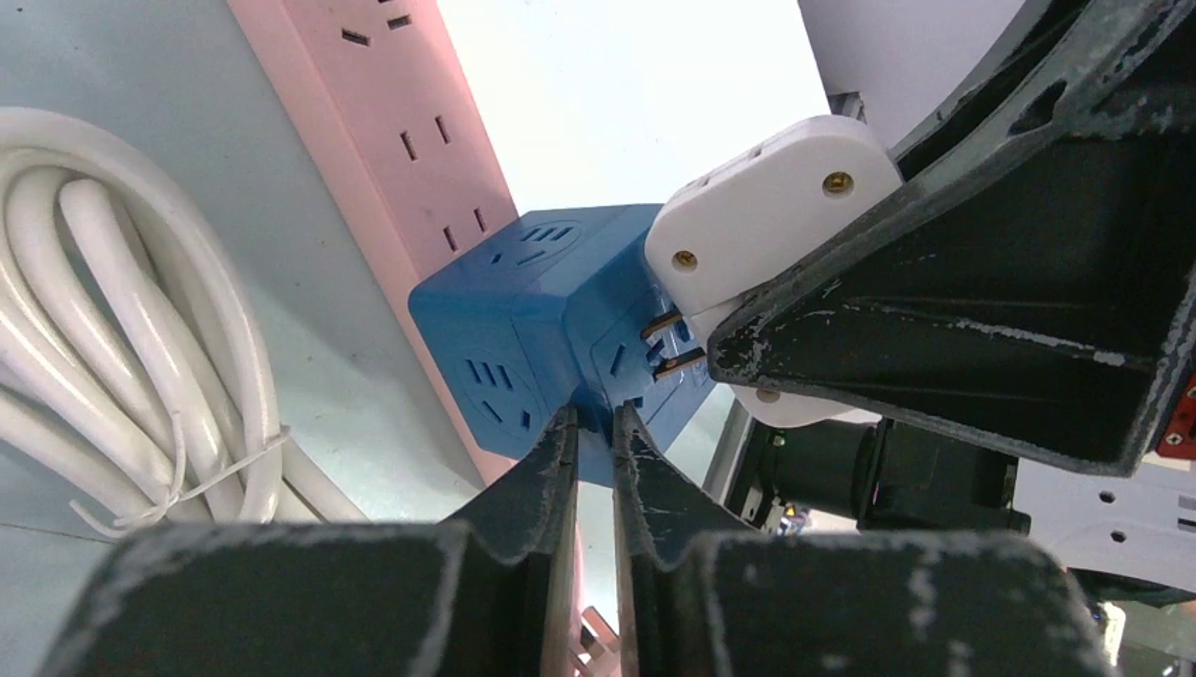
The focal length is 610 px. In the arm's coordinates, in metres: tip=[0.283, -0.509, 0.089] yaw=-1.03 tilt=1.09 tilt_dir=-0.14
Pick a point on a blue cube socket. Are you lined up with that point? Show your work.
Blue cube socket: pixel (533, 313)
Where the gripper would land, going straight down: (494, 397)
Error right in the image ≈ -0.015 m (measured parallel to the ground, though from here the point appears right of the landing spot)
Error up in the image ≈ 0.026 m
Image right, in the arm's axes = (cos(yaw), sin(yaw)) = (cos(-1.03), sin(-1.03)) = (0.515, -0.857)
Image up, in the arm's axes = (-sin(yaw), cos(yaw)) = (0.857, 0.515)
Move = error right × image right + error up × image up = -0.015 × (0.515, -0.857) + 0.026 × (0.857, 0.515) = (0.015, 0.026) m
Target = tip + move = (0.283, -0.509) + (0.015, 0.026) = (0.298, -0.483) m
Distance to move = √(0.015² + 0.026²) = 0.030 m
Lined up (within 0.02 m)? 0.030 ≥ 0.02, so no
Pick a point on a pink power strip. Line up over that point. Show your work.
Pink power strip: pixel (354, 55)
Where the gripper would land, going straight down: (494, 397)
Error right in the image ≈ -0.030 m
Error up in the image ≈ 0.089 m
Image right, in the arm's axes = (cos(yaw), sin(yaw)) = (cos(-1.03), sin(-1.03)) = (0.515, -0.857)
Image up, in the arm's axes = (-sin(yaw), cos(yaw)) = (0.857, 0.515)
Move = error right × image right + error up × image up = -0.030 × (0.515, -0.857) + 0.089 × (0.857, 0.515) = (0.061, 0.072) m
Target = tip + move = (0.283, -0.509) + (0.061, 0.072) = (0.344, -0.437) m
Distance to move = √(0.061² + 0.072²) = 0.094 m
Lined up to begin with (within 0.02 m)? 0.094 ≥ 0.02, so no
